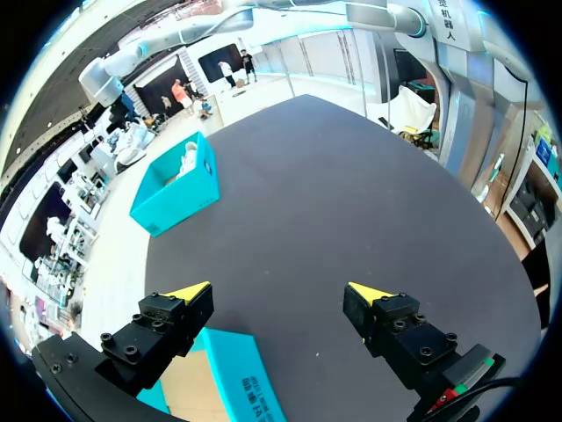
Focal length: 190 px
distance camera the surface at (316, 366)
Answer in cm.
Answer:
23.1 cm
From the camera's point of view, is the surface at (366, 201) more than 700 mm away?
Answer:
Nope
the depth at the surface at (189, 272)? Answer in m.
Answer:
0.429 m
